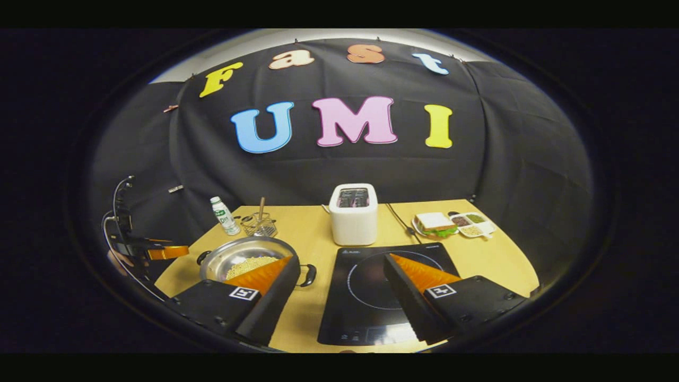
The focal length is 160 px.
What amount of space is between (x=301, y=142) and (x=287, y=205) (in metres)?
0.391

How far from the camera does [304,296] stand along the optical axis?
29.2 cm

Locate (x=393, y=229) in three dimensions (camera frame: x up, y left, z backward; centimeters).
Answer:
(-9.8, -17.9, -50.7)

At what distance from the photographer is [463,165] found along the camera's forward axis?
65.8 cm

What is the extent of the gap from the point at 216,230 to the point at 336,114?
85.8 cm

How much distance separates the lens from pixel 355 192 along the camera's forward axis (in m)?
0.512

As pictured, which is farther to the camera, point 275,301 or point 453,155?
point 453,155

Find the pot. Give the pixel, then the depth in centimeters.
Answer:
(245, 253), 38.3 centimeters

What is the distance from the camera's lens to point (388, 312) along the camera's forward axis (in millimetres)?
205

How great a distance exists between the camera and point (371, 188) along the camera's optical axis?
532 millimetres

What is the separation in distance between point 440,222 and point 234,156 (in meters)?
0.997

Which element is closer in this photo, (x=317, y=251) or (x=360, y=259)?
(x=360, y=259)

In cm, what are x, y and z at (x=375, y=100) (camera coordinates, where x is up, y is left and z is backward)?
(52.8, -15.9, -55.2)

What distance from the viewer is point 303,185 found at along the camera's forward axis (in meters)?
0.794

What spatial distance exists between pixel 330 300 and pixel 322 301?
4.3cm

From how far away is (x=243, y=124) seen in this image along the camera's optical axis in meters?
0.604

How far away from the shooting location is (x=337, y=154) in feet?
2.313

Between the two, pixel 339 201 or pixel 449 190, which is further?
pixel 449 190

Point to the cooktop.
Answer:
(372, 289)
